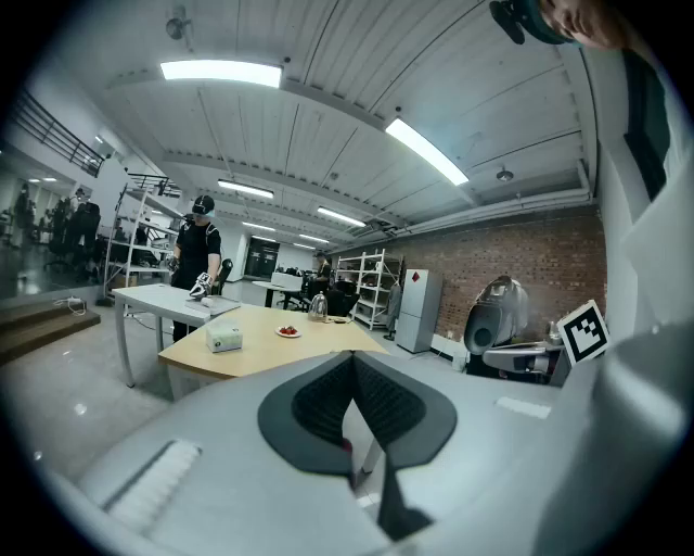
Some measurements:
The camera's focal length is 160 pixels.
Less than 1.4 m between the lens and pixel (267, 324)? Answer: yes
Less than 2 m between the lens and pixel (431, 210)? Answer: no
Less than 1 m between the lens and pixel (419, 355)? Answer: no
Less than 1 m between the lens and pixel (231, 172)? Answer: no
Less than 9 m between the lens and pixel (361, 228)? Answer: yes
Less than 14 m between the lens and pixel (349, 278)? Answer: yes
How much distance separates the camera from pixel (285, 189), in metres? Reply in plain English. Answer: Maybe 3.32 m.
